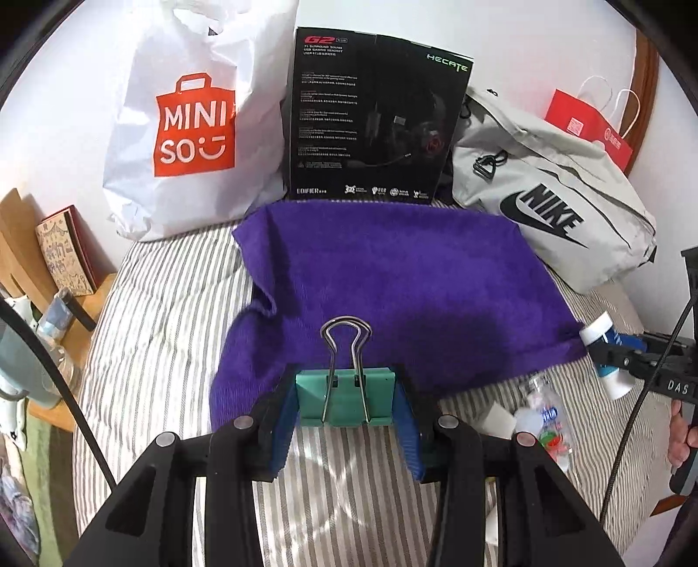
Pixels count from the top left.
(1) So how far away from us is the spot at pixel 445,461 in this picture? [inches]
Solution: 2.4 inches
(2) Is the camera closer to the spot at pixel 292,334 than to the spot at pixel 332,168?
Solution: Yes
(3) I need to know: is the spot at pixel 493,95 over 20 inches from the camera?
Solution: No
